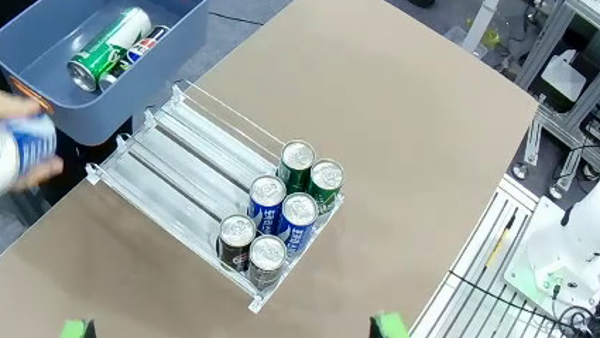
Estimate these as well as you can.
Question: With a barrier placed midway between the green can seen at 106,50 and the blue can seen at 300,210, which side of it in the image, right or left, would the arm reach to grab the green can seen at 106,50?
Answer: left

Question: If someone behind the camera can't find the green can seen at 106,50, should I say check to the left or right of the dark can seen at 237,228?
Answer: left

